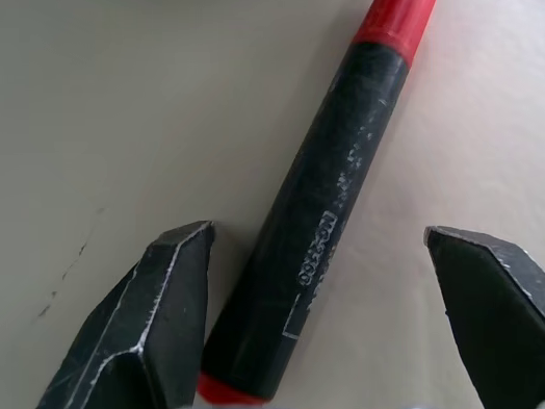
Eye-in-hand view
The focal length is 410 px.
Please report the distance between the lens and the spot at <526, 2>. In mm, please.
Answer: 125 mm
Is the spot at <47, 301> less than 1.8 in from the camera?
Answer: No
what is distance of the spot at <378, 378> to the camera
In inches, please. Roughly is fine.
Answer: 4 in
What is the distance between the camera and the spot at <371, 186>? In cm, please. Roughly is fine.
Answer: 11 cm
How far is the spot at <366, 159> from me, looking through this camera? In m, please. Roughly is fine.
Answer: 0.10 m
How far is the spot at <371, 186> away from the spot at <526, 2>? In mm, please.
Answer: 82 mm
